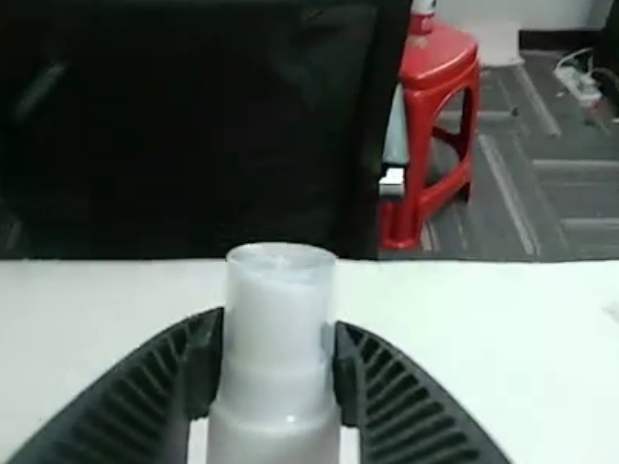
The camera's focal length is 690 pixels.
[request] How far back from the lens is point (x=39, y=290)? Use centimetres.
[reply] Somewhere near 54.8 cm.
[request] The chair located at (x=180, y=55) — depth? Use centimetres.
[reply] It's about 65.2 cm away.
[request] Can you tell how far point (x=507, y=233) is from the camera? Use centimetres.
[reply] About 156.3 cm.
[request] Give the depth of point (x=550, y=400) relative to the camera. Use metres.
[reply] That's 0.477 m.
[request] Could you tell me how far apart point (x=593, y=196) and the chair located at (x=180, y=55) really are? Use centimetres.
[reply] Around 128.3 cm.
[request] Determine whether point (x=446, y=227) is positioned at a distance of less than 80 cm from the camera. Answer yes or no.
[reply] No.
